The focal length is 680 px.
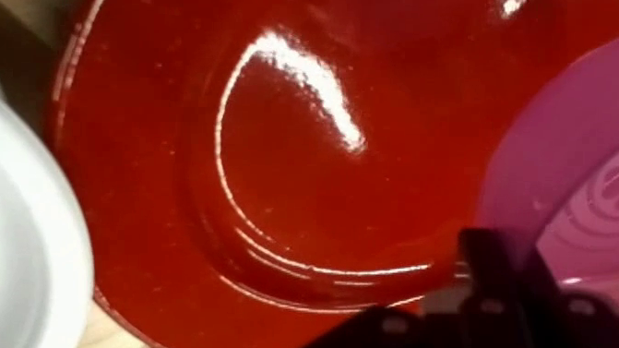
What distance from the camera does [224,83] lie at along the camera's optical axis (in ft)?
0.668

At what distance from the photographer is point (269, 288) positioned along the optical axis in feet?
0.865

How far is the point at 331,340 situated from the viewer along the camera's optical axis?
0.372 ft

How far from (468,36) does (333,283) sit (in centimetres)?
11.5

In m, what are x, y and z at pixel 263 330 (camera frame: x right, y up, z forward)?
(-0.018, -0.062, 0.269)

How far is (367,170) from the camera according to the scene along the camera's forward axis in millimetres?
250

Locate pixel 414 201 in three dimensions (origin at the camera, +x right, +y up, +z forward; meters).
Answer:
(0.042, -0.011, 0.267)

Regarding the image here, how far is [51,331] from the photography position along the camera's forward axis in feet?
0.679

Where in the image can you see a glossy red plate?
(356,175)

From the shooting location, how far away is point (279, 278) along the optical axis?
0.871ft

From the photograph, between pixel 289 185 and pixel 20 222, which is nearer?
pixel 20 222

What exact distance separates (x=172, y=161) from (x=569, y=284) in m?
0.128

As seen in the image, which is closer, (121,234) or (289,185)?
(121,234)

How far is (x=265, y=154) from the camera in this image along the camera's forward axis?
0.230 meters

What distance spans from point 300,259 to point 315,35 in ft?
0.319

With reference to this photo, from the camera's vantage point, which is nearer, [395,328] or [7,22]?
[395,328]

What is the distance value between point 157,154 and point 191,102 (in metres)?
0.018

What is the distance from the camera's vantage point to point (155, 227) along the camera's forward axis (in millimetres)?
219
